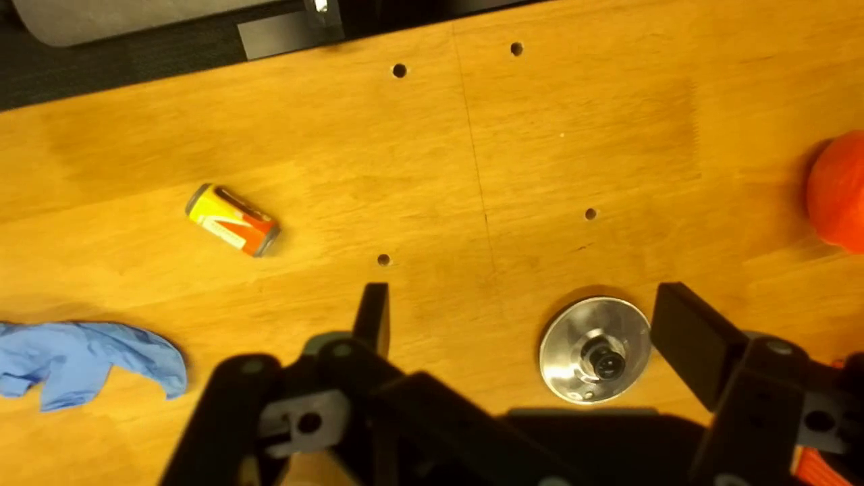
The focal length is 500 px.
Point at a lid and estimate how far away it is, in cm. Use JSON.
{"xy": [595, 350], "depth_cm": 39.7}
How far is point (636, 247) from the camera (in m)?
0.388
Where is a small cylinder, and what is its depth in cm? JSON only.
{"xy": [233, 219], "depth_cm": 31.9}
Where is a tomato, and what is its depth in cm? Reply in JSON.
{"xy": [840, 192], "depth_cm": 34.8}
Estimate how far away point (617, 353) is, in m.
0.395
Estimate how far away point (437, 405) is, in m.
0.089
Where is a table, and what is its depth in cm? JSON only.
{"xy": [324, 148], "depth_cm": 34.2}
